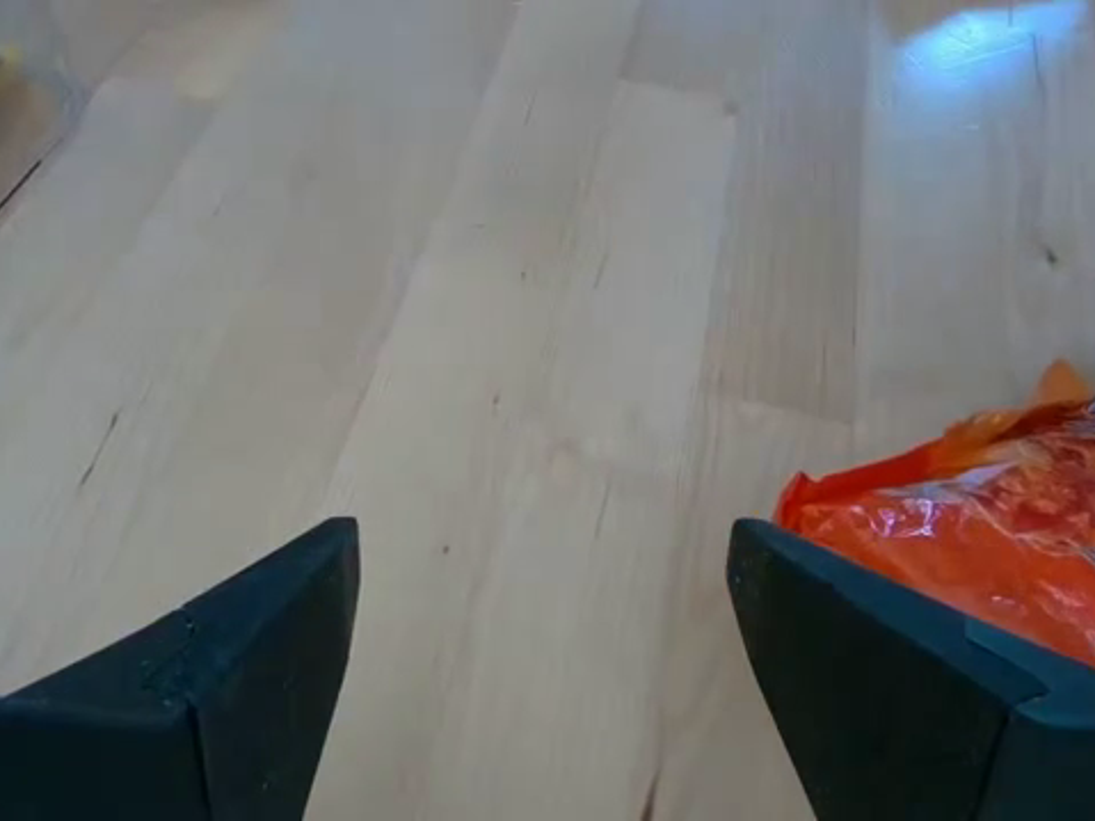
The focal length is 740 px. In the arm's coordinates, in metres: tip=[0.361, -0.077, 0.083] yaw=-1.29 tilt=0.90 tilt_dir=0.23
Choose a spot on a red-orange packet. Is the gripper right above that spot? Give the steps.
Red-orange packet: pixel (981, 536)
Spot straight below the gripper: (489, 680)
Offset right in the image ≈ 0.102 m
Offset up in the image ≈ 0.021 m
Image right, in the arm's axes = (cos(yaw), sin(yaw)) = (cos(-1.29), sin(-1.29)) = (0.277, -0.961)
Image up, in the arm's axes = (-sin(yaw), cos(yaw)) = (0.961, 0.277)
Move = offset right × image right + offset up × image up = 0.102 × (0.277, -0.961) + 0.021 × (0.961, 0.277) = (0.048, -0.092) m
New position = tip + move = (0.361, -0.077) + (0.048, -0.092) = (0.409, -0.169) m
Length of the move = √(0.048² + (-0.092)²) = 0.104 m
Lined up (within 0.02 m)? 0.104 ≥ 0.02, so no
